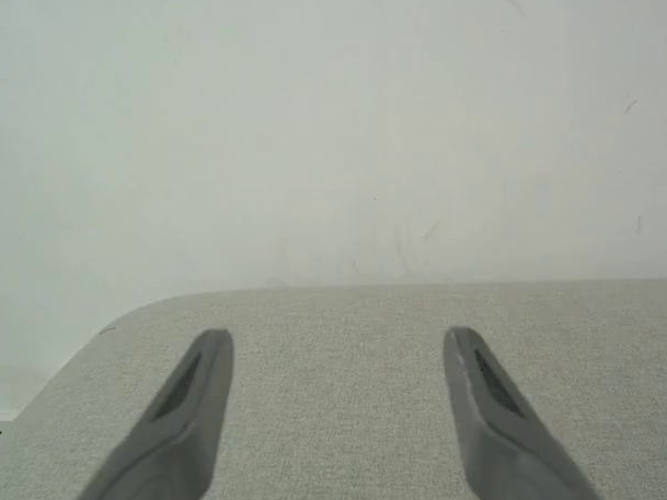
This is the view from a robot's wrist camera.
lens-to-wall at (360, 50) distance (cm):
55.4
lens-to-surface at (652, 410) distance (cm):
29.7
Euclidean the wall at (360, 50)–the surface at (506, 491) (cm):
53.2
